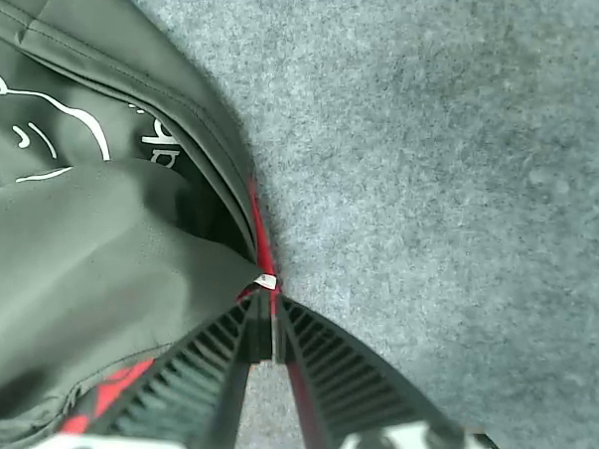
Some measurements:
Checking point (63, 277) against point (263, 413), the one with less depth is point (63, 277).
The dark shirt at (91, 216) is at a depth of 17 centimetres.
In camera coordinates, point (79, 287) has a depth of 17 centimetres.
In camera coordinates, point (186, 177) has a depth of 21 centimetres.
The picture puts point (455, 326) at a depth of 24 centimetres.
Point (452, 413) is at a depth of 25 centimetres.
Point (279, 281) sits 25 centimetres from the camera.
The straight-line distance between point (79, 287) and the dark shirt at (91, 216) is 3 centimetres.
